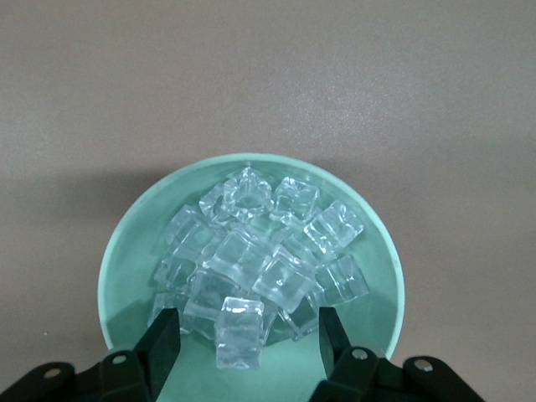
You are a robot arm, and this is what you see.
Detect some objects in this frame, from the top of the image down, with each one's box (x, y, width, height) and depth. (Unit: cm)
- light green bowl: [98, 153, 307, 249], 16.8 cm
- clear ice cube: [221, 168, 52, 55], 15.5 cm
- clear ice cube: [270, 177, 50, 48], 15.4 cm
- clear ice cube: [198, 183, 39, 43], 16.0 cm
- clear ice cube: [303, 200, 61, 61], 15.6 cm
- clear ice cube: [165, 205, 51, 56], 16.3 cm
- clear ice cube: [208, 225, 64, 66], 16.3 cm
- clear ice cube: [281, 230, 41, 41], 16.2 cm
- clear ice cube: [253, 245, 62, 67], 16.5 cm
- clear ice cube: [153, 253, 44, 42], 16.7 cm
- clear ice cube: [315, 255, 53, 51], 16.5 cm
- clear ice cube: [184, 270, 55, 51], 16.5 cm
- clear ice cube: [147, 292, 44, 42], 16.8 cm
- clear ice cube: [214, 297, 50, 71], 16.4 cm
- clear ice cube: [280, 297, 39, 45], 17.0 cm
- clear ice cube: [260, 298, 19, 47], 16.7 cm

